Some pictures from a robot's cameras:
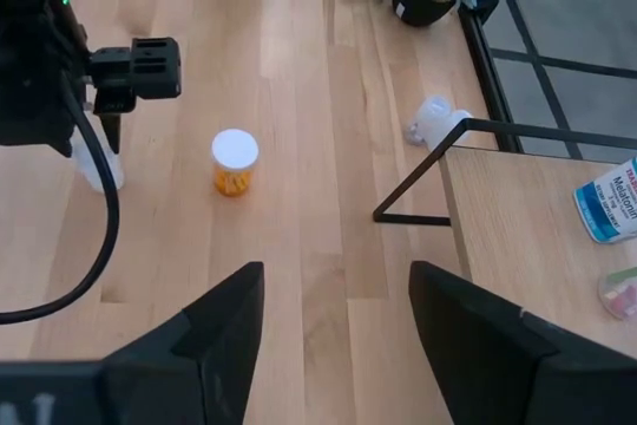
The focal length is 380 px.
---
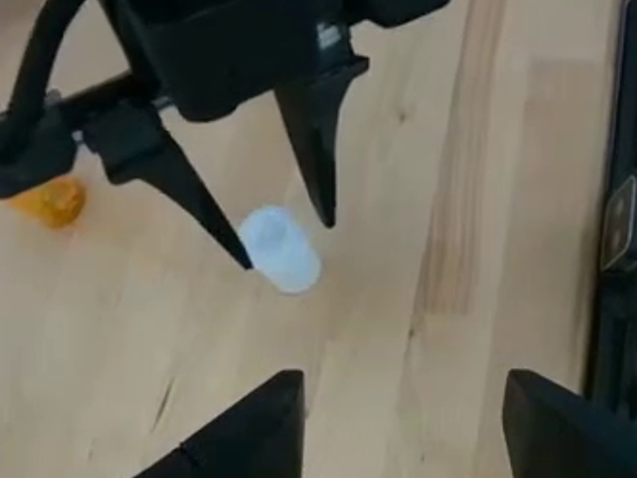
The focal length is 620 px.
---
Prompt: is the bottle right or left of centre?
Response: Left

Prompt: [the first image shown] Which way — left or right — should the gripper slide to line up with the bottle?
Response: Right

